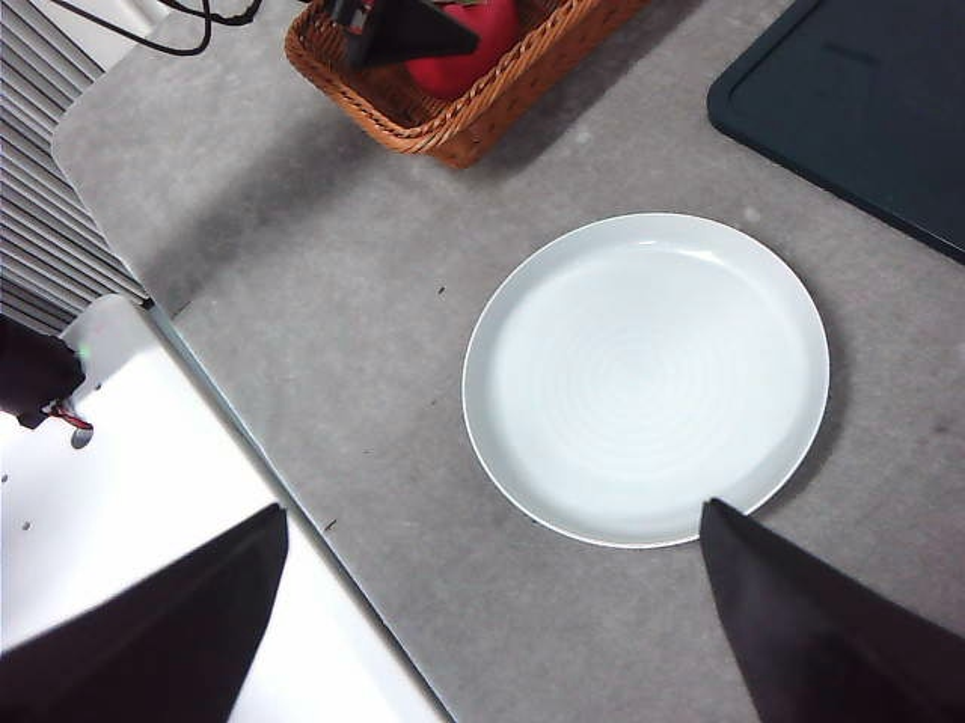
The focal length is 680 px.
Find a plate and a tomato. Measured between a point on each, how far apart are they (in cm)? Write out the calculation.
Plate: at (644, 369), depth ≈ 36.5 cm
Tomato: at (447, 76), depth ≈ 46.0 cm
Difference across the image ≈ 22.7 cm
Depth difference = 46.0 - 36.5 = 9.5 cm
Distance = sqrt(difference across the image^2 + depth difference^2) = sqrt(22.7^2 + 9.5^2) = 24.6 cm
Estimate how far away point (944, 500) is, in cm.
29.7
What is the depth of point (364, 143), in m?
0.514
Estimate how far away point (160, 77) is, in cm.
64.6
